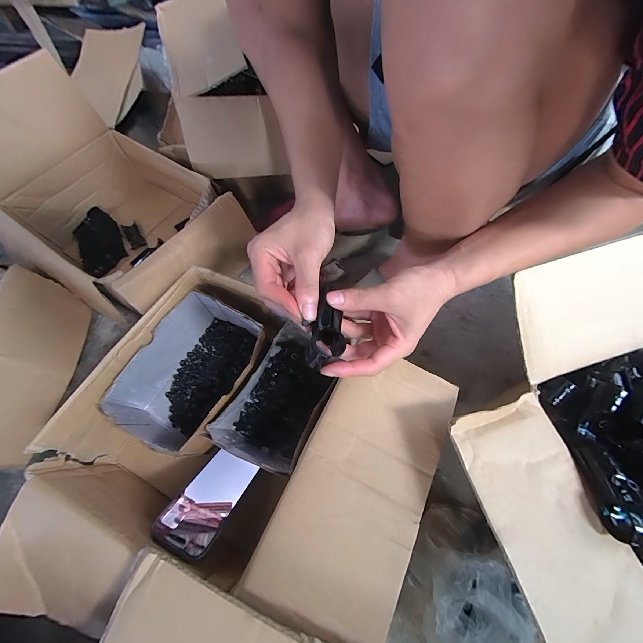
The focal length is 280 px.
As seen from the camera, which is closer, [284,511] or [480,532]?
[284,511]

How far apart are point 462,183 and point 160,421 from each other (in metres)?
0.516

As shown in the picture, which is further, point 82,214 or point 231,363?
point 82,214

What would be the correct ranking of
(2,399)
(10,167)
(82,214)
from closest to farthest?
(2,399) < (10,167) < (82,214)

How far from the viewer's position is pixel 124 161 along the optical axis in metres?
0.659

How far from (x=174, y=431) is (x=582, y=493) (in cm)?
51.4

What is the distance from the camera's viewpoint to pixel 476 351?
0.507 metres

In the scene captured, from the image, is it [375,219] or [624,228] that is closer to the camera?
[624,228]

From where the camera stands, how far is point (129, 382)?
401 mm

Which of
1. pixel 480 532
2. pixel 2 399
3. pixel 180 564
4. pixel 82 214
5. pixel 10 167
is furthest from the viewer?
pixel 82 214

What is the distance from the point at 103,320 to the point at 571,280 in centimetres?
77.2

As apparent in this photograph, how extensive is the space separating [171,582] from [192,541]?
0.213 feet

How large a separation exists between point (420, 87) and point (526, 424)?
1.066 feet

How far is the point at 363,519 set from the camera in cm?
28.3

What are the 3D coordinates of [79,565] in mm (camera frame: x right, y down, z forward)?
(-251, 254, 289)

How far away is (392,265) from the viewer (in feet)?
1.512

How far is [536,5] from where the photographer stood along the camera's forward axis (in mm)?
137

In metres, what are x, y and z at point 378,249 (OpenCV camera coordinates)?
(0.123, -0.155, 0.597)

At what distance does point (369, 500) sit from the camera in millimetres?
291

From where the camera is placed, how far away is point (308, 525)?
0.279 m

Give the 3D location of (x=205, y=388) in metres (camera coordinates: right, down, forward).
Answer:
(-0.191, 0.110, 0.457)

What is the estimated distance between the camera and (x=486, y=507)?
244 millimetres

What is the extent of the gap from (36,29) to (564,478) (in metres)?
1.484
